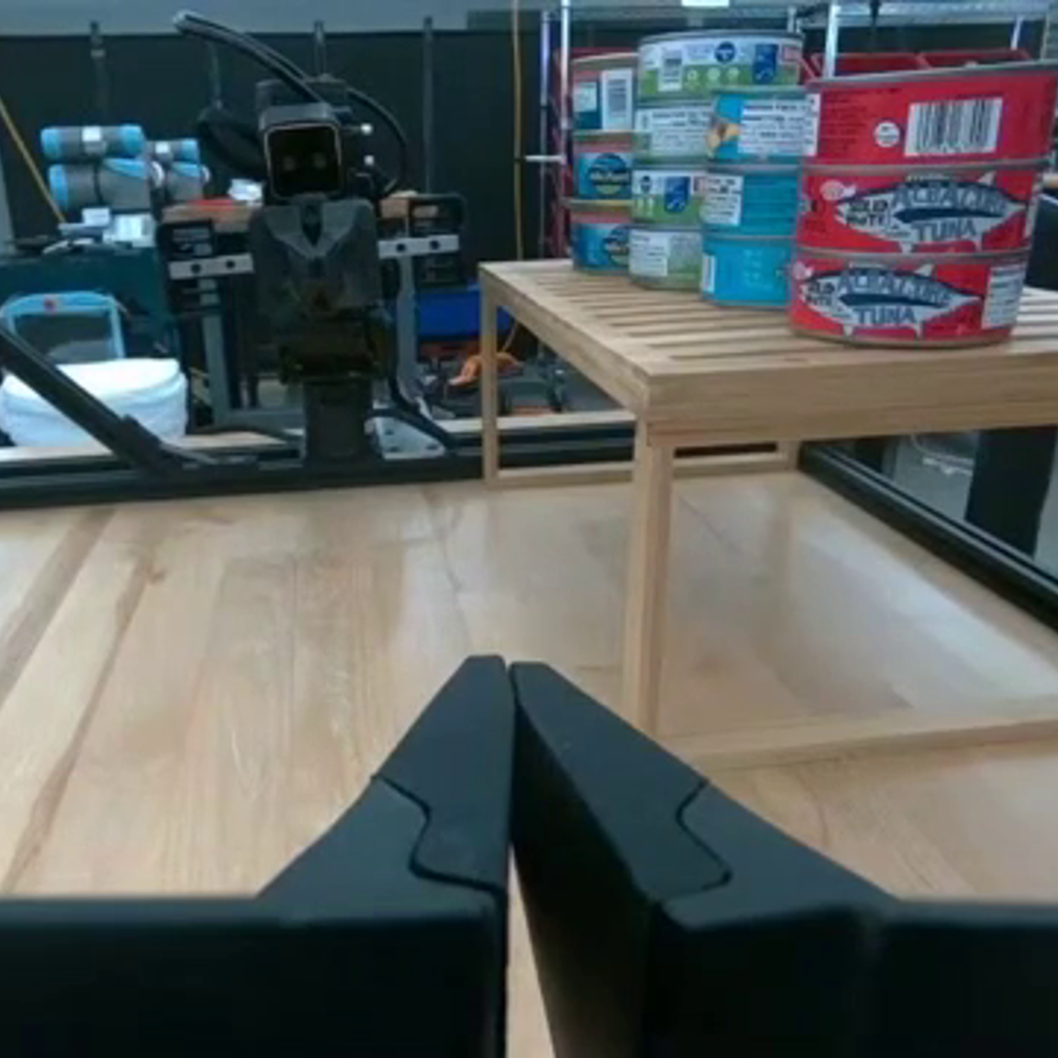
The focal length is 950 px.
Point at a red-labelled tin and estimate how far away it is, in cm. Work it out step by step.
Location: (874, 207)
Edges: (919, 168), (919, 251)
Size in pixels = 251 - 168 = 83 px
Physical size ≈ 2.8 cm
Depth = focal length * physical size / size in pixels = 950 * 2.8 / 83 = 32.0 cm
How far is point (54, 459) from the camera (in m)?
0.801
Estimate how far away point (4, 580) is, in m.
0.606
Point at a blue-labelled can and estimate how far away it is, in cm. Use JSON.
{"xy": [745, 263], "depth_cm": 44.2}
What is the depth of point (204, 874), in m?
0.346
